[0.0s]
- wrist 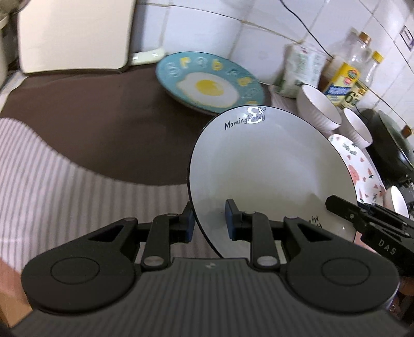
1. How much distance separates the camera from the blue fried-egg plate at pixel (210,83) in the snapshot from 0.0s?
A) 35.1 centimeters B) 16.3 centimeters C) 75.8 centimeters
A
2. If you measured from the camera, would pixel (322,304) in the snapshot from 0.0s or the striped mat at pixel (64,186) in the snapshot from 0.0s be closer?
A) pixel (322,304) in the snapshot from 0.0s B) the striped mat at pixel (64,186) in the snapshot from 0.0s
A
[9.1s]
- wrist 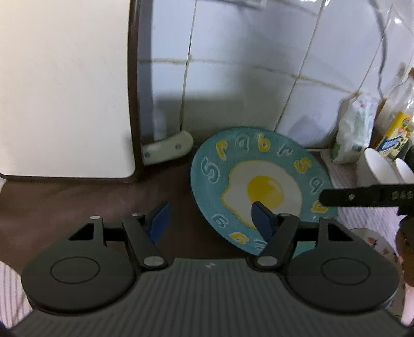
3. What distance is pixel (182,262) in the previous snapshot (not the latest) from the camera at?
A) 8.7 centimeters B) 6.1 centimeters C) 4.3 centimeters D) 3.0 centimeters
B
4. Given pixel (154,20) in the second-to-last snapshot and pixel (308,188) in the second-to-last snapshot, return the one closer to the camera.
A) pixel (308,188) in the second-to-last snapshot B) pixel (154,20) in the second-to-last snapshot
A
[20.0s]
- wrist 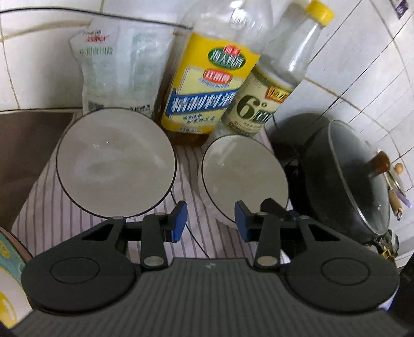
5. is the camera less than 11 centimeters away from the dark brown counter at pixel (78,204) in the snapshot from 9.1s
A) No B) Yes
A
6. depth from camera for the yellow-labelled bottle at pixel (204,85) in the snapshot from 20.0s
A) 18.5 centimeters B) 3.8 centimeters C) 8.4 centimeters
A
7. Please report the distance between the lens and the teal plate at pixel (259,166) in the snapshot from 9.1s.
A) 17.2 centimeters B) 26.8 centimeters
B
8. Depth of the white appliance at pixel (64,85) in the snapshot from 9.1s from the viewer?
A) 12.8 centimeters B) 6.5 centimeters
A
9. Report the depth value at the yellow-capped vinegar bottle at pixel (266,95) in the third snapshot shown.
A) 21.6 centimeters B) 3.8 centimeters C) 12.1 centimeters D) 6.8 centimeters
A
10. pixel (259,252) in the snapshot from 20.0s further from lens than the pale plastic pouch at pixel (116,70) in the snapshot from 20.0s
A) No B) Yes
A
